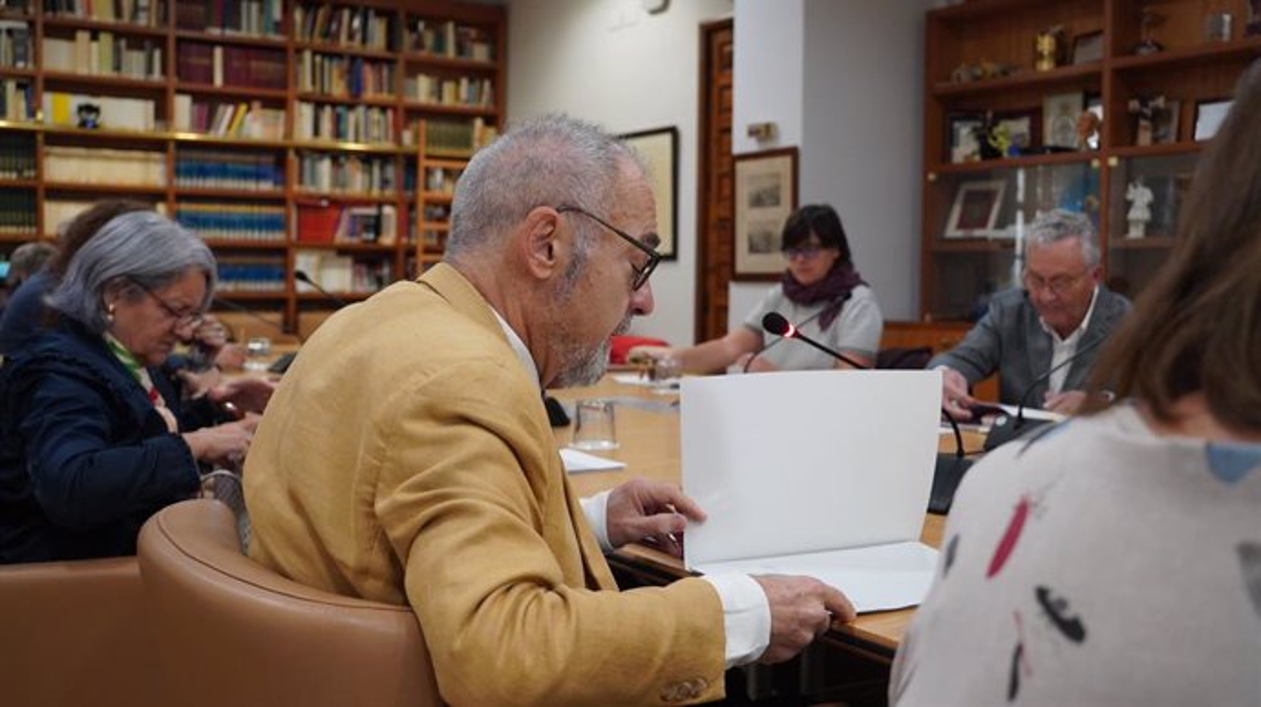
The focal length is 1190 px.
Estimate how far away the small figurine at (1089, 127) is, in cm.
505.1
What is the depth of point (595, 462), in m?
2.20
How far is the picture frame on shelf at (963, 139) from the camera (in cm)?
563.3
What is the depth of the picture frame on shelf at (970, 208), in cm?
555.5
